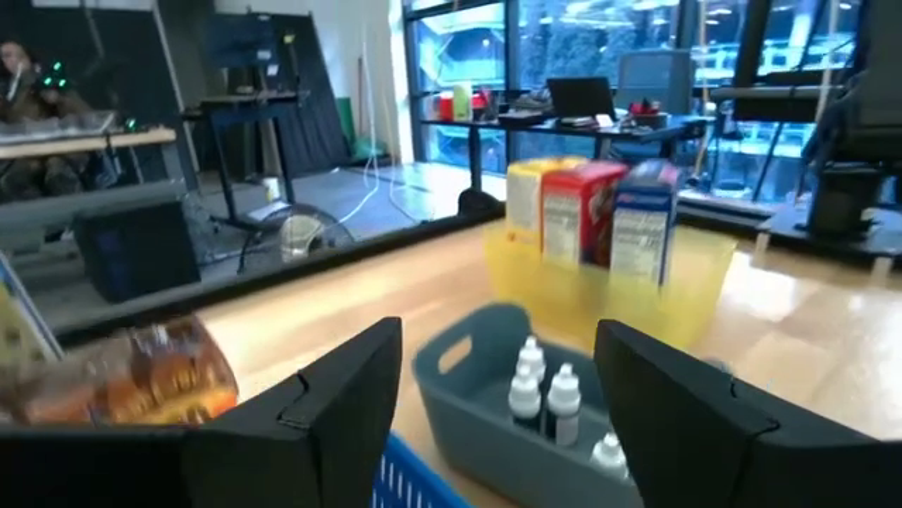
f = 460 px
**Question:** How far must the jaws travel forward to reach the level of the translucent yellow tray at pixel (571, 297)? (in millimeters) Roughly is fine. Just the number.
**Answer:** 239

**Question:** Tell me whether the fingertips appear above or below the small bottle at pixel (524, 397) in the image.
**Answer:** above

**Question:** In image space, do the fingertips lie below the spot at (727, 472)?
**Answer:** no

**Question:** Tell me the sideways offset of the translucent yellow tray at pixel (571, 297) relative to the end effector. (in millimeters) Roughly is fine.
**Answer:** 83 to the right

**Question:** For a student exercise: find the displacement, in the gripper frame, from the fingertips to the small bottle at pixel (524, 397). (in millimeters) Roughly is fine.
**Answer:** 28 to the right, 103 down and 115 forward

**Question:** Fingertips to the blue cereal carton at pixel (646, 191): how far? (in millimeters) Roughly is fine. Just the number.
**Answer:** 264

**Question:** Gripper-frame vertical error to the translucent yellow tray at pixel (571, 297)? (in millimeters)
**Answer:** 99 down

